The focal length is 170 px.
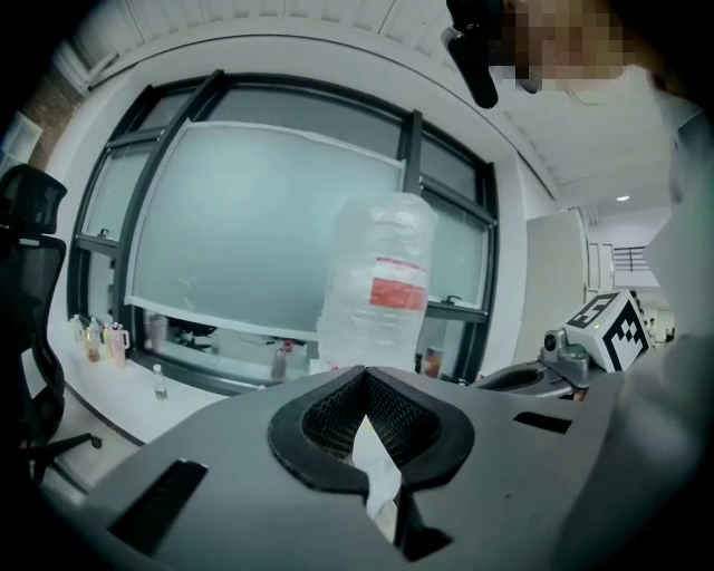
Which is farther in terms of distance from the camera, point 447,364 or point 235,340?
point 447,364

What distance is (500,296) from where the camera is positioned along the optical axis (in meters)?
1.065

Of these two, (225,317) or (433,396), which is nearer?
(433,396)

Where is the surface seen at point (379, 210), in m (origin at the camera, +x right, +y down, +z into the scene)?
(0.041, -0.154, 0.334)

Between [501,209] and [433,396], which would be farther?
[501,209]

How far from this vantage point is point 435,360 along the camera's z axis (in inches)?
53.91

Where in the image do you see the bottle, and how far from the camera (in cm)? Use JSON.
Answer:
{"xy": [374, 283], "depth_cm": 33.7}

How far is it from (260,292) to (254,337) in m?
0.269

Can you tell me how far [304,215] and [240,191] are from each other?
38.3 centimetres

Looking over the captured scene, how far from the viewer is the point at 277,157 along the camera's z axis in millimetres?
764

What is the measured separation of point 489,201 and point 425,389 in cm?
177.3

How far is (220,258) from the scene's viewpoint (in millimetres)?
716

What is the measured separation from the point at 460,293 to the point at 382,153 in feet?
3.764

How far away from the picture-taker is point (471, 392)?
6.2cm

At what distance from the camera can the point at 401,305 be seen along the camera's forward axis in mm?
346

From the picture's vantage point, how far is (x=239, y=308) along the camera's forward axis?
29.75 inches

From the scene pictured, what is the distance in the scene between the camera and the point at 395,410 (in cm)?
7.2

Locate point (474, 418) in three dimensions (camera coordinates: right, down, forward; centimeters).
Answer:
(4.0, 4.8, 4.3)
